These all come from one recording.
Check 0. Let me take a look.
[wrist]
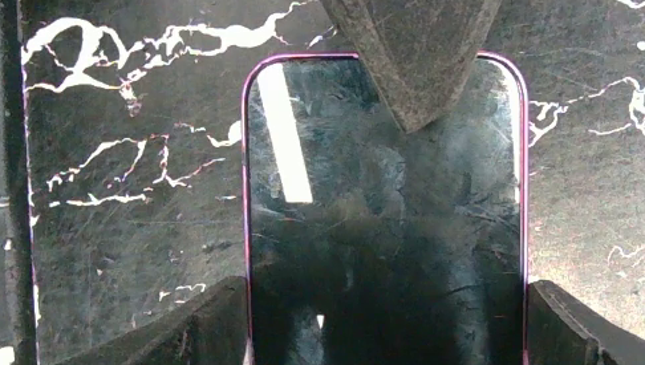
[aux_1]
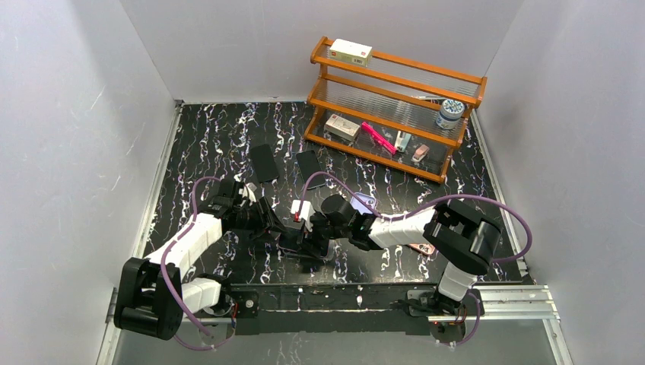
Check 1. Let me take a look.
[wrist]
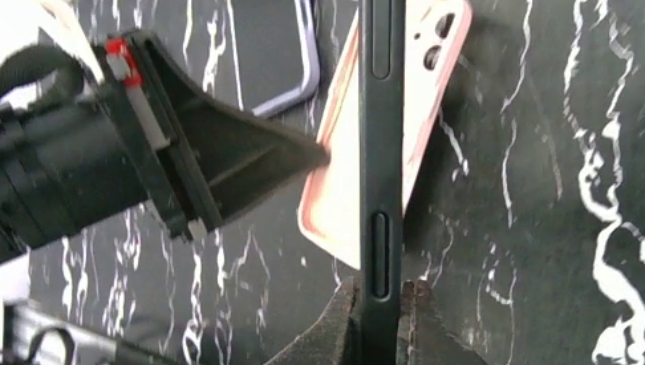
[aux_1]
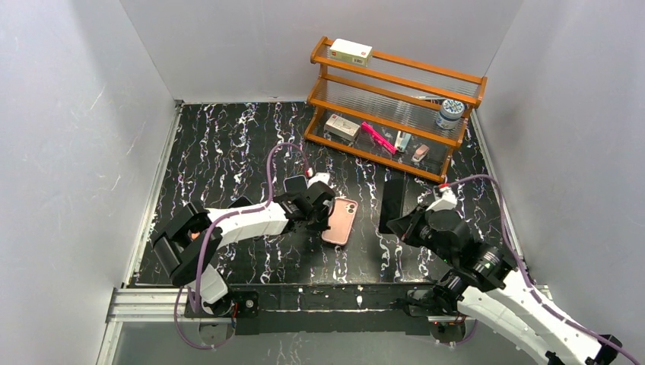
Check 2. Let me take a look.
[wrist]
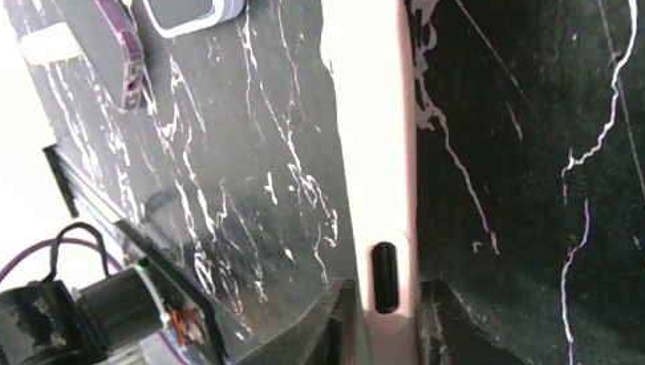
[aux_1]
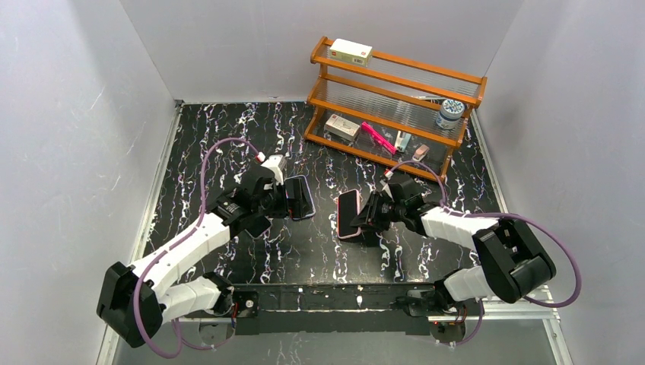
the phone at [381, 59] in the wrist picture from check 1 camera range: 0.098 m
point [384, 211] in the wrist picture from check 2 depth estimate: 0.130 m
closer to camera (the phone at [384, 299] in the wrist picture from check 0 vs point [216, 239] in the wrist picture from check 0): The phone at [384, 299] in the wrist picture from check 0
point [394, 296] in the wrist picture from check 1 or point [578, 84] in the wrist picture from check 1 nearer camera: Point [394, 296] in the wrist picture from check 1
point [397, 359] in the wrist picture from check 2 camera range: 0.144 m
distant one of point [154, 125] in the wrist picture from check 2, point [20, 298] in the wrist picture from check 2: Point [20, 298] in the wrist picture from check 2
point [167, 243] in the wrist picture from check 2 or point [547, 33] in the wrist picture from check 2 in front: Point [547, 33] in the wrist picture from check 2
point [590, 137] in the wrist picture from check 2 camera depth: 0.120 m
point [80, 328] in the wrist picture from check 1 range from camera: 0.650 m
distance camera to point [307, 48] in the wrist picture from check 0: 0.200 m
